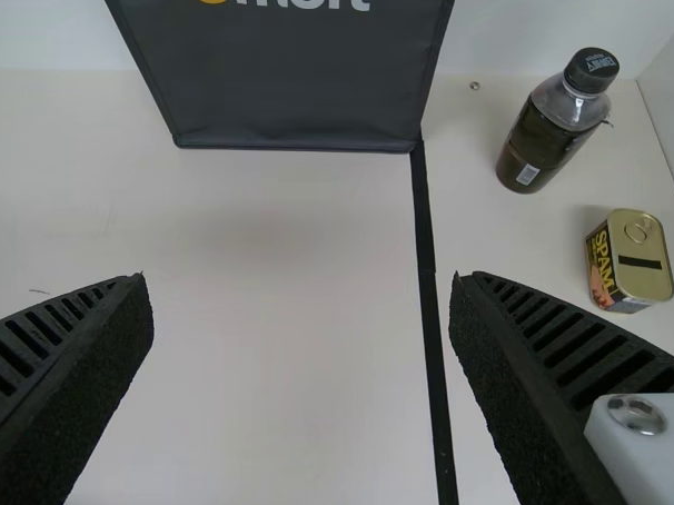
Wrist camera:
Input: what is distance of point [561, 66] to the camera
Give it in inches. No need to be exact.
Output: Around 23 inches.
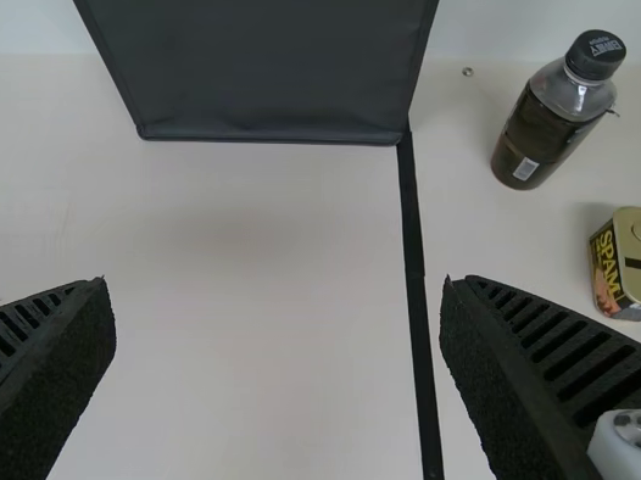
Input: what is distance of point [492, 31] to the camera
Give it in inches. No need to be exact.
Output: Around 23 inches.
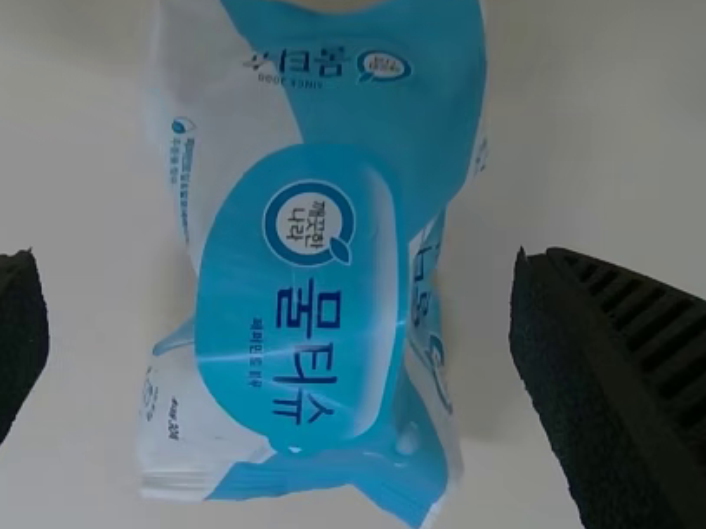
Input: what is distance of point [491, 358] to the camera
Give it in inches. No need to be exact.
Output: Around 9 inches.
